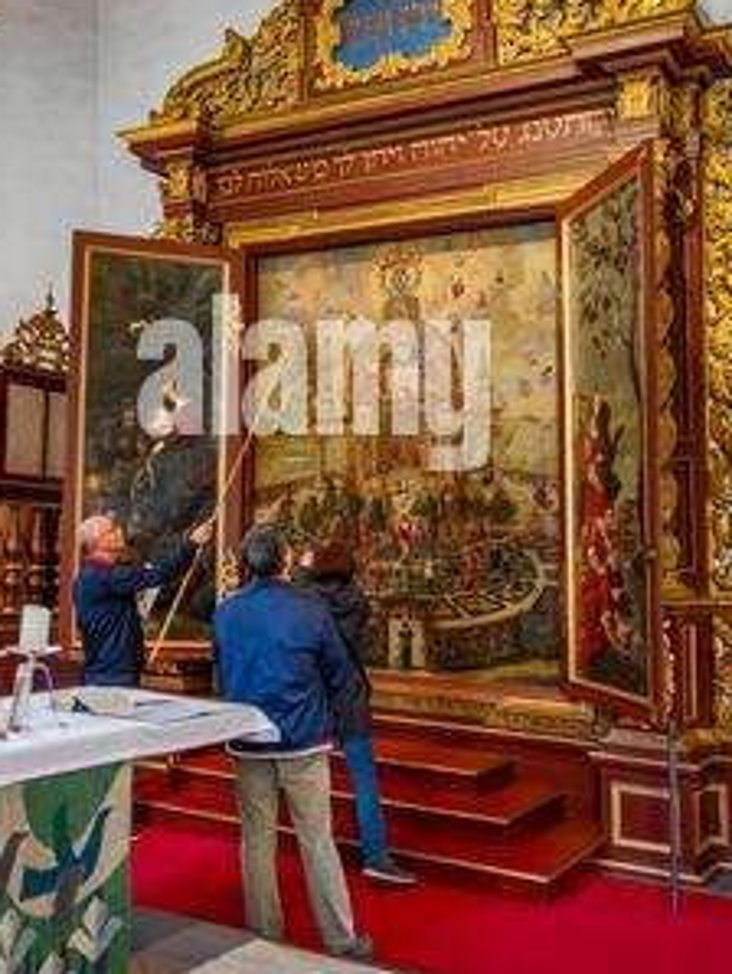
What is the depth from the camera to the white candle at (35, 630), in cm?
342.9
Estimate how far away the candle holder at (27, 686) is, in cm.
339.6
